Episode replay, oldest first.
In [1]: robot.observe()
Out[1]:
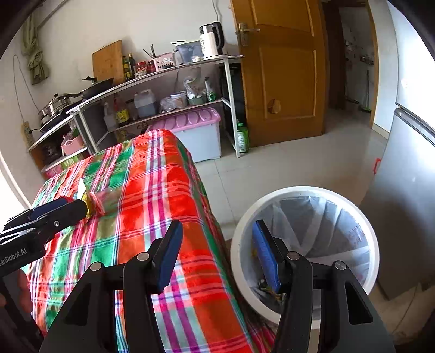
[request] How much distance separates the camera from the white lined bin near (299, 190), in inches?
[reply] 11 inches
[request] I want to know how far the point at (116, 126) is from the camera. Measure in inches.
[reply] 45 inches
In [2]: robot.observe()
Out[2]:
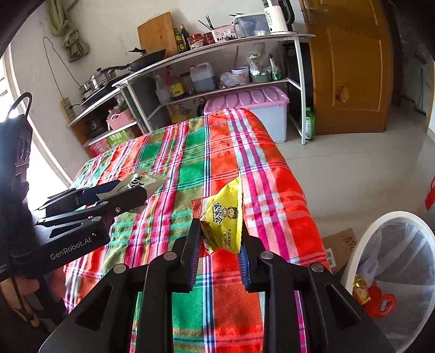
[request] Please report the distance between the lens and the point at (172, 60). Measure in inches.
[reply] 28 inches
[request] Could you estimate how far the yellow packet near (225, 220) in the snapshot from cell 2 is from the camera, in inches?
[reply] 4 inches
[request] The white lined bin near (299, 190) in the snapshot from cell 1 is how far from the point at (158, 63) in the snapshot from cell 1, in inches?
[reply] 44 inches
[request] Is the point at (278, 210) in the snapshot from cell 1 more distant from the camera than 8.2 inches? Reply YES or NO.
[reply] YES
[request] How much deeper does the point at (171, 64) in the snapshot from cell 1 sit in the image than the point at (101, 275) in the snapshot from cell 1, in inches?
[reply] 32 inches
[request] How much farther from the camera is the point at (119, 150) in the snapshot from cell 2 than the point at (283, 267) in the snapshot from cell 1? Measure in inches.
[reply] 14 inches
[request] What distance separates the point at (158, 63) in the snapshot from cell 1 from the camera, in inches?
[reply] 34 inches
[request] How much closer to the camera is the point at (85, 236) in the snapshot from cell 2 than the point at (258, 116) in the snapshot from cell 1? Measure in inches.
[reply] 43 inches
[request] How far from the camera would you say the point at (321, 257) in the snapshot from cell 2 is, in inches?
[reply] 5 inches
